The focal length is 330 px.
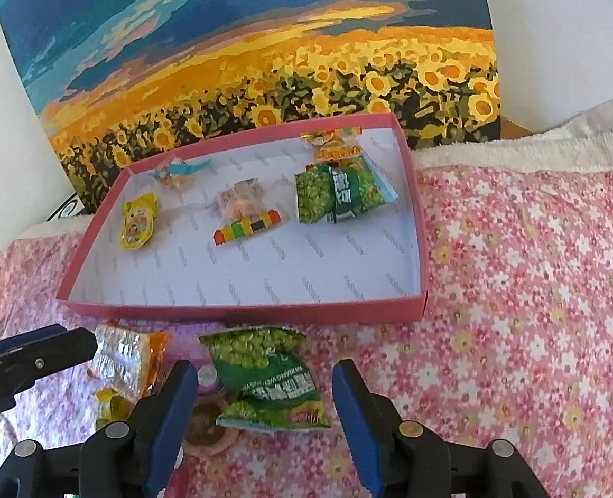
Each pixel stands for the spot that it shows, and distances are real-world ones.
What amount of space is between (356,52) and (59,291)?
32.2 centimetres

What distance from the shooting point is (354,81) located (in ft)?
0.822

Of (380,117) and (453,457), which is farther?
(380,117)

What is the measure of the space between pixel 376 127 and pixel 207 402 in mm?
243

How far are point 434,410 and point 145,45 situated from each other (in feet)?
1.186

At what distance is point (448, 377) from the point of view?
0.500 feet

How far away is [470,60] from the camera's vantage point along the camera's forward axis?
22.0cm

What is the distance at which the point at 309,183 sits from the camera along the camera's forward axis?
21.9 centimetres

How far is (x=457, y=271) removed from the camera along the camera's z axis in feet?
0.621

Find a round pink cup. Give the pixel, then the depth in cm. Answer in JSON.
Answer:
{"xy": [208, 431], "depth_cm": 15.7}

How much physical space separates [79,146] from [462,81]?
408 mm

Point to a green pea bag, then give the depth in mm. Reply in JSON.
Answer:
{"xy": [271, 378], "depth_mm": 151}

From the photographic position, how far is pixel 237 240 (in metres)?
0.241

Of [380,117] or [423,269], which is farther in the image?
[380,117]

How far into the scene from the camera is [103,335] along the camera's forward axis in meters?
0.186

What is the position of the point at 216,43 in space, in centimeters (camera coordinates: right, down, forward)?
(-7.2, -18.3, 23.6)

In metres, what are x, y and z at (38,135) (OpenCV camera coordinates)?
(-0.374, -0.179, 0.328)

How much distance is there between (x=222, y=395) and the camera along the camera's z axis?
0.549 feet

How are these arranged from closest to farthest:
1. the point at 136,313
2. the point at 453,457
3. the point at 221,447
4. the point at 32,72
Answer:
the point at 453,457 → the point at 221,447 → the point at 136,313 → the point at 32,72
